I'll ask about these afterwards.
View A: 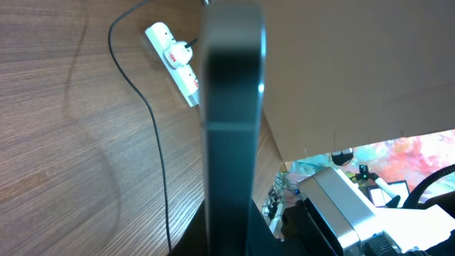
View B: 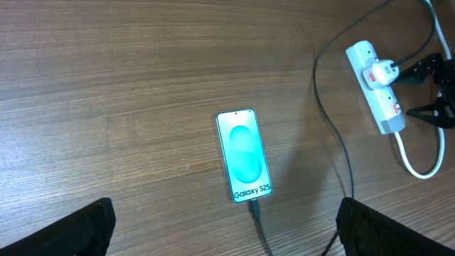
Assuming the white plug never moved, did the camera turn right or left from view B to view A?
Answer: right
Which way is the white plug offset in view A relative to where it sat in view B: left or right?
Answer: left
